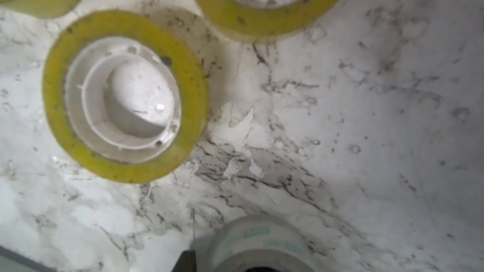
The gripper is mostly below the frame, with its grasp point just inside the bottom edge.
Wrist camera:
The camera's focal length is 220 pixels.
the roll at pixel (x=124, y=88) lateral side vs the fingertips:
Left.
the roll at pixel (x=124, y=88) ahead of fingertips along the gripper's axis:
1.9 cm.
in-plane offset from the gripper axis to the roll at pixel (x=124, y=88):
Left by 3.7 cm and up by 6.8 cm.
